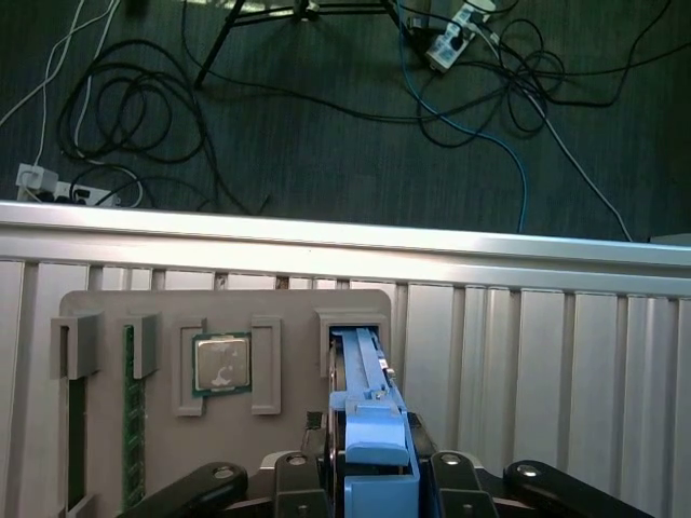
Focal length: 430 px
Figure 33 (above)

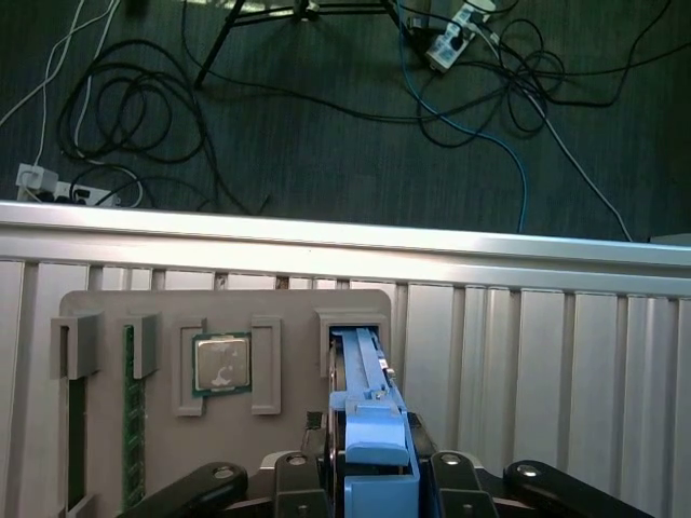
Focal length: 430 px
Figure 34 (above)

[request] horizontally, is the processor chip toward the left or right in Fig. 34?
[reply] left
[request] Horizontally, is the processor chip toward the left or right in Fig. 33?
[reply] left
